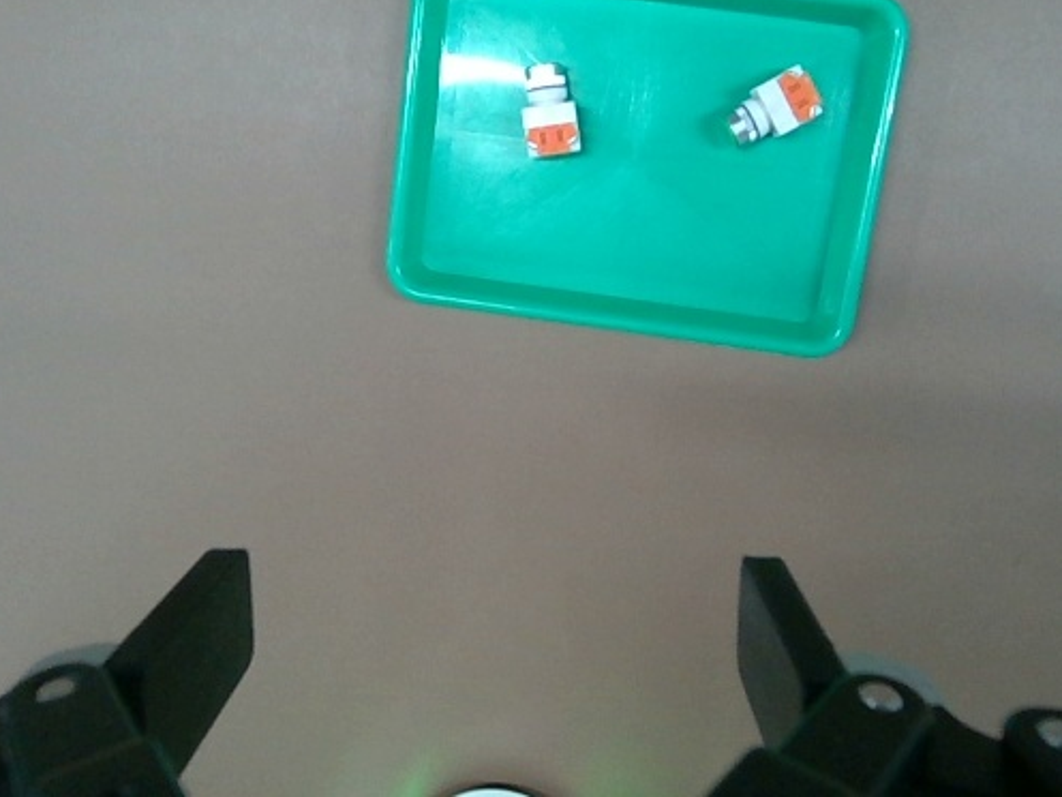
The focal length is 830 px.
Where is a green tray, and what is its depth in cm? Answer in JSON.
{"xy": [666, 230], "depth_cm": 61.1}
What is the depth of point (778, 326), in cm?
60.7
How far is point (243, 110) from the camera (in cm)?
61.5
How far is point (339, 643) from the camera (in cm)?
68.2
